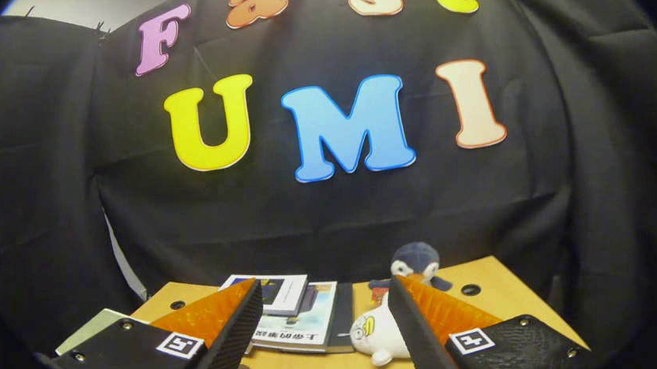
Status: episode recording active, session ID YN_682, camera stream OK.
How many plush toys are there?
Two
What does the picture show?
A two-fingered gripper faces a wooden table with plush toys and books, in front of a black cloth with colorful letters.
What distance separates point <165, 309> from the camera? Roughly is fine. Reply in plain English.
The distance between the lens and point <165, 309> is 62 centimeters.
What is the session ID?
YN_682
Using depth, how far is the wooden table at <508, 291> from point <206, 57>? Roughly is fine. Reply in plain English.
A straight line from the wooden table at <508, 291> to point <206, 57> would be 123 centimeters long.
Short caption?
Gripper facing plush toys and books
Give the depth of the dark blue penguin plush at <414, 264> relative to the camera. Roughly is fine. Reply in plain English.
Relative to the camera, the dark blue penguin plush at <414, 264> sits at a depth of 46 centimeters.
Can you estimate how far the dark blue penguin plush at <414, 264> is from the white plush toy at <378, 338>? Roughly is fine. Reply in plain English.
A string stretched from the white plush toy at <378, 338> to the dark blue penguin plush at <414, 264> would measure 18 centimeters.
